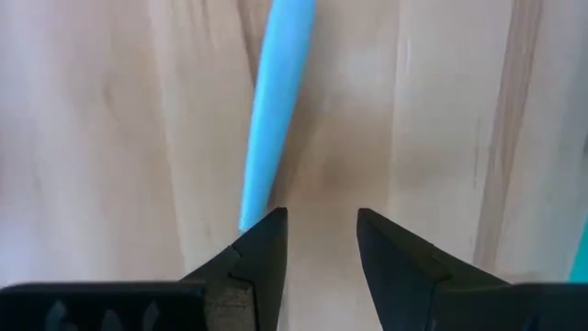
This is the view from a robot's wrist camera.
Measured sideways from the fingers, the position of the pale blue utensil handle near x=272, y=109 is 1.8 cm to the left.
